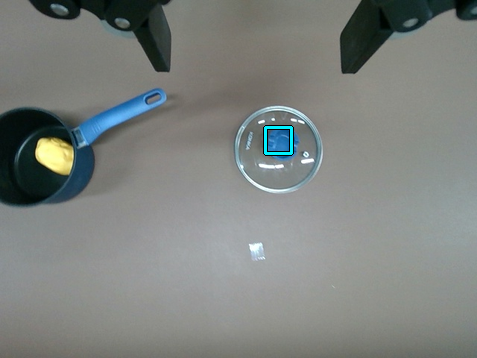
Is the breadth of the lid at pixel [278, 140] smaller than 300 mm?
yes
